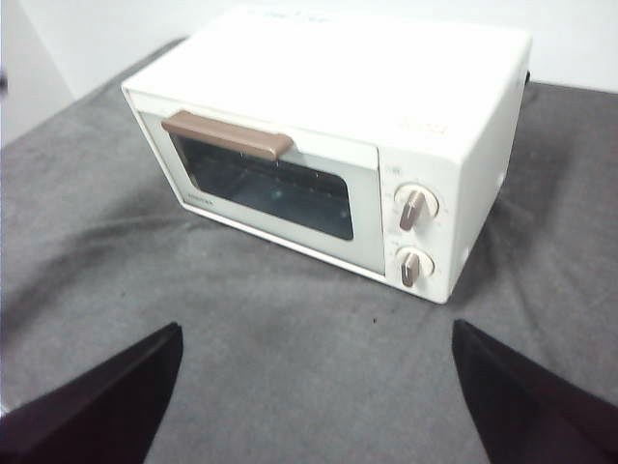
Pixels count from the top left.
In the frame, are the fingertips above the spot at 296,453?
yes
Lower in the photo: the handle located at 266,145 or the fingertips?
the fingertips
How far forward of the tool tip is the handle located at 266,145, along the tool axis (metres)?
0.270 metres
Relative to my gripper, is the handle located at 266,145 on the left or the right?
left
